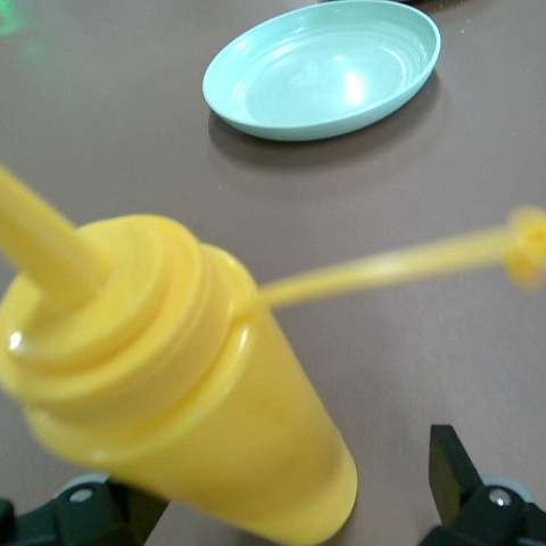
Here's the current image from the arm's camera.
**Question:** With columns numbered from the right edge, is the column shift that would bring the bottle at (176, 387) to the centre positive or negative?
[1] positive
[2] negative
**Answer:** 2

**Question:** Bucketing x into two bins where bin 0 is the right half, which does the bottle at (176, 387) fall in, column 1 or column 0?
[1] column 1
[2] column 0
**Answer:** 1

